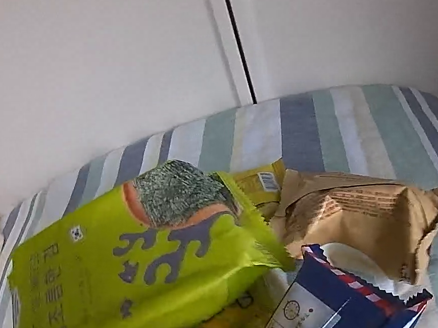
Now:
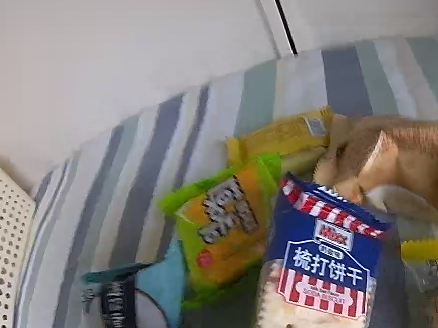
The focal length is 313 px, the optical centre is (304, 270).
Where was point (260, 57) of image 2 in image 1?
[222, 105]
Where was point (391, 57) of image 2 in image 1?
[347, 108]
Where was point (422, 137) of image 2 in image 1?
[365, 199]
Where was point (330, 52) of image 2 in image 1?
[287, 101]
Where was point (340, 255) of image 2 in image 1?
moved
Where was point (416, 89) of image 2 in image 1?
[367, 141]
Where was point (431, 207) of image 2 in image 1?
[374, 263]
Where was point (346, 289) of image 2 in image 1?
moved
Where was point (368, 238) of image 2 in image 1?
moved
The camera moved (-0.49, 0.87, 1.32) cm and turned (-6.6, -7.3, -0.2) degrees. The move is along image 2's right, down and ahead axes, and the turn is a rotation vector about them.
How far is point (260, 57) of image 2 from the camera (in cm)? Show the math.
Match in image 1: (222, 105)
Lens distortion: too large to triangulate
Depth by eye ≈ 24.8 cm
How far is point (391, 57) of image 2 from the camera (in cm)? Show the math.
Match in image 1: (347, 108)
Lens distortion: too large to triangulate
Depth by eye ≈ 21.8 cm
